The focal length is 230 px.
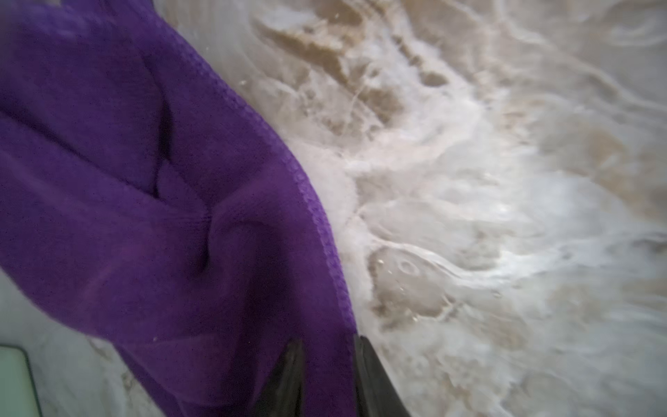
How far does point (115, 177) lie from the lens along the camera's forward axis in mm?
91

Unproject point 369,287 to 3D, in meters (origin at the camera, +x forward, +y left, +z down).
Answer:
(0.099, -0.017, 0.029)

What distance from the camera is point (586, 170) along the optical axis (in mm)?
80

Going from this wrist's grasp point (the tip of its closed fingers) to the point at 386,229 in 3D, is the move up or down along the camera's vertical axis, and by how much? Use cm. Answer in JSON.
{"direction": "up", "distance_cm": 4.5}

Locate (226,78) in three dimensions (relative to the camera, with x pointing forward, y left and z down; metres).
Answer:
(0.097, 0.043, -0.053)

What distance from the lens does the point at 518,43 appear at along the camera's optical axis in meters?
0.079

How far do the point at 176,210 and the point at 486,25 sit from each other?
13.0 centimetres

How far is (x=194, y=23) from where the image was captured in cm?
9.6

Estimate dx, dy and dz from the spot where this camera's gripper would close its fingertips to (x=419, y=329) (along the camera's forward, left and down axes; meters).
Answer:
(0.002, -0.037, -0.005)

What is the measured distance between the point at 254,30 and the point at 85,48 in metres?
0.060

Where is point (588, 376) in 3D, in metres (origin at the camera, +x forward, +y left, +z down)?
(0.089, -0.099, 0.058)

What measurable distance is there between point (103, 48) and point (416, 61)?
0.378ft

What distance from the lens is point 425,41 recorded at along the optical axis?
83mm

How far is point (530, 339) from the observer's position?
9.1 cm

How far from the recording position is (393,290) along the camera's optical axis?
0.320ft

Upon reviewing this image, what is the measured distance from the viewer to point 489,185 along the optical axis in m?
0.086

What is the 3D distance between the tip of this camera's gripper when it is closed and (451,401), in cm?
5.7

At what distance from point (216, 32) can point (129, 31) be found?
0.103 feet

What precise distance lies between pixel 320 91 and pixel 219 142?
1.74 inches

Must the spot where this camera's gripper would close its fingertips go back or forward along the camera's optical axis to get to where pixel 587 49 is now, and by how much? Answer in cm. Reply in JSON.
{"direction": "back", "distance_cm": 2.0}

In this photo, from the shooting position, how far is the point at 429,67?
8.4 centimetres

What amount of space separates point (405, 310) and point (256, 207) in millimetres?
73
